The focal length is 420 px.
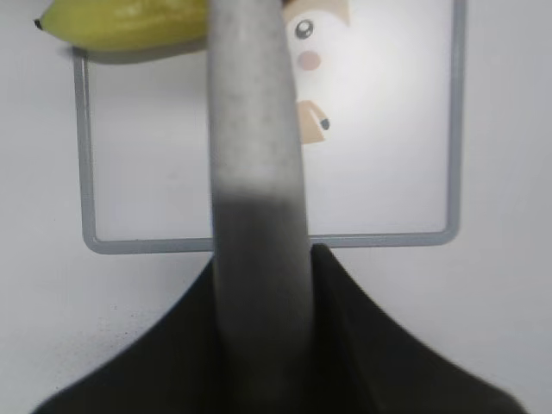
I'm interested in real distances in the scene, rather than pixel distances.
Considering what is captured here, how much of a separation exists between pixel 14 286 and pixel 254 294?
24.9 centimetres

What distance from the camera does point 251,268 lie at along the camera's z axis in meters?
0.09

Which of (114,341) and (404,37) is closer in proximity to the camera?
(404,37)

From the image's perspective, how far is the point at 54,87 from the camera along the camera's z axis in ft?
0.84

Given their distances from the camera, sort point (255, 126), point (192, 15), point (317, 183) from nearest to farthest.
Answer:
point (255, 126) < point (192, 15) < point (317, 183)

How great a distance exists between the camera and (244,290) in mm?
87

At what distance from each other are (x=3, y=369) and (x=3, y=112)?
0.17 m

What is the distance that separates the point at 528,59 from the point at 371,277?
0.15 metres

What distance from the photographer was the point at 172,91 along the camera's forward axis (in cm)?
25.0

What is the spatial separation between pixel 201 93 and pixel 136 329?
0.15 m

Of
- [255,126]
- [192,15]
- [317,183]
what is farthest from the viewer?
[317,183]

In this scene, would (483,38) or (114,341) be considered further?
(114,341)

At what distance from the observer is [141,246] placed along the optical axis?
262 mm

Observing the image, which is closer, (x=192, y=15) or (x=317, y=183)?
(x=192, y=15)

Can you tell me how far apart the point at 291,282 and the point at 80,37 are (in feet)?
0.66

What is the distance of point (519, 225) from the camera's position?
250 millimetres

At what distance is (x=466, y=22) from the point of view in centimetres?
23.7

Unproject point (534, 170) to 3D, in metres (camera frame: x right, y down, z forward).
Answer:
(0.148, -0.012, 0.246)

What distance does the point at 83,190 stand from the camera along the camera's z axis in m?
0.26

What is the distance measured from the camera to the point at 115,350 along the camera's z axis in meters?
0.27

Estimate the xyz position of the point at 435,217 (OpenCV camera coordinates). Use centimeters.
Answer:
(9.3, 1.6, 25.1)

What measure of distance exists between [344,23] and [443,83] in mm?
65

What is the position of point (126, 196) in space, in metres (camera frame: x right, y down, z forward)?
(-0.092, 0.003, 0.259)
